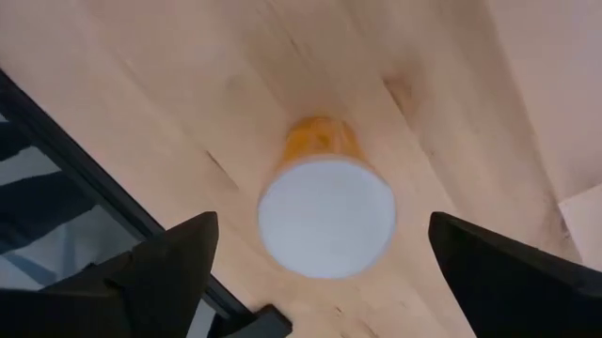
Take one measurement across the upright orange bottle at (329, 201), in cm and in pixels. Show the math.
True span ≈ 4.1 cm
Edge pixels: (274, 178), (394, 229)
Span in the image = sqrt((394 - 274)^2 + (229 - 178)^2) = 130 px
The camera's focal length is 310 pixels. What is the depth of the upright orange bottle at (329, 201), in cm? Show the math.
Distance = focal length * true span / span in the image = 310 * 4.1 / 130 = 9.8 cm
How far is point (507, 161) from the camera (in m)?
0.152
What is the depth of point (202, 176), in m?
0.166
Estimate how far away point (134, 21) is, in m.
0.135
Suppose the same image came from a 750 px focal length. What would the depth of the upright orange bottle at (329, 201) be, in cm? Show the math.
Distance = focal length * true span / span in the image = 750 * 4.1 / 130 = 23.7 cm
